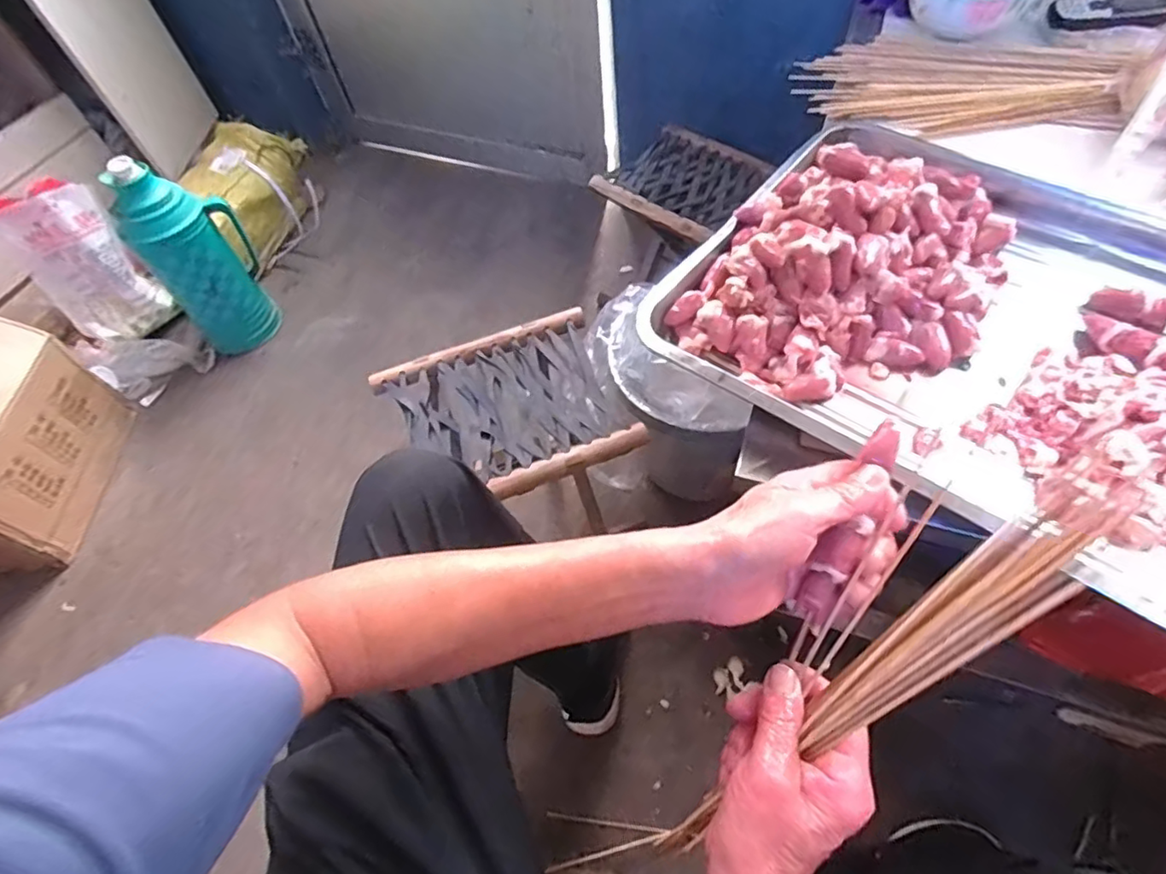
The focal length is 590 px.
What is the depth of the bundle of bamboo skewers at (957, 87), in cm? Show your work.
Opposite edges: (790, 78), (1151, 85)
Real size ≈ 36.6 cm
Size in the image = √((1151 - 790)² + (85 - 78)²) = 361 px
Depth = focal length × real size / size in the image = 590 × 36.6 / 361 = 59.8 cm
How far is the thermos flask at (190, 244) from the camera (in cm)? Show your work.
Opposite edges: (117, 156), (271, 338)
Real size ≈ 42.9 cm
Size in the image = √((271 - 117)² + (338 - 156)²) = 238 px
Depth = focal length × real size / size in the image = 590 × 42.9 / 238 = 106.3 cm
